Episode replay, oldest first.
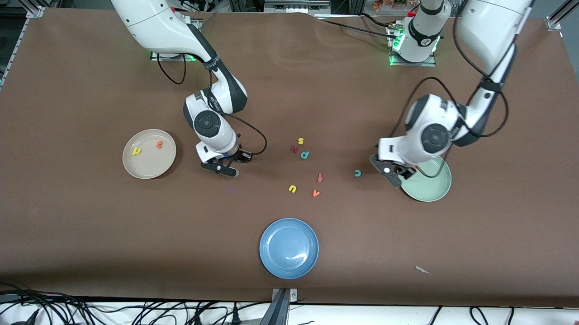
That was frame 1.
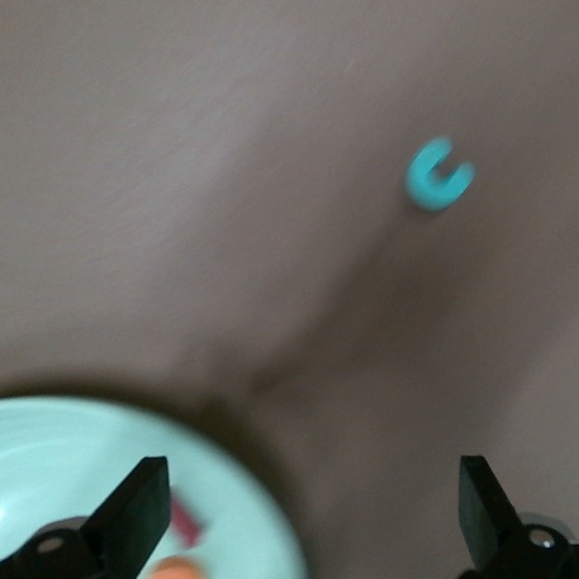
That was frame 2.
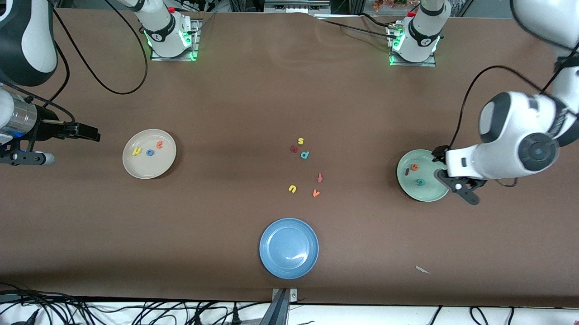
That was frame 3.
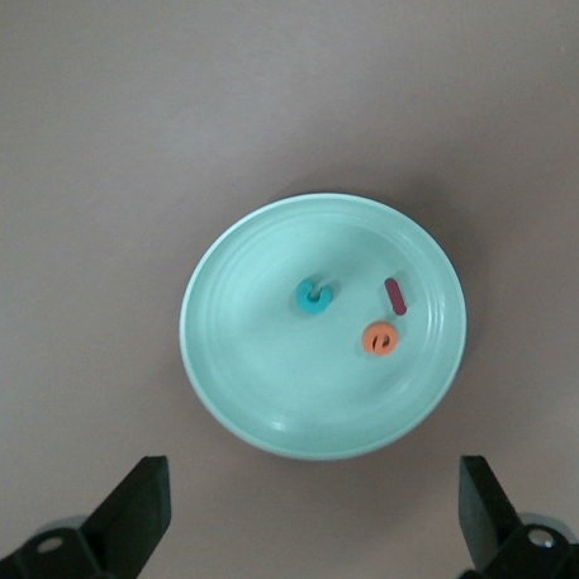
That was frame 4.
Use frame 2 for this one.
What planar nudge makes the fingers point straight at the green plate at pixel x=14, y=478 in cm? Left by 12.5cm / down by 2.1cm
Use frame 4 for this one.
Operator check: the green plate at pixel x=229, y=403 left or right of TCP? Left
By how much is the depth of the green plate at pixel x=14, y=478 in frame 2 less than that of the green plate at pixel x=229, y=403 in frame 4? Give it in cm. 15.8cm
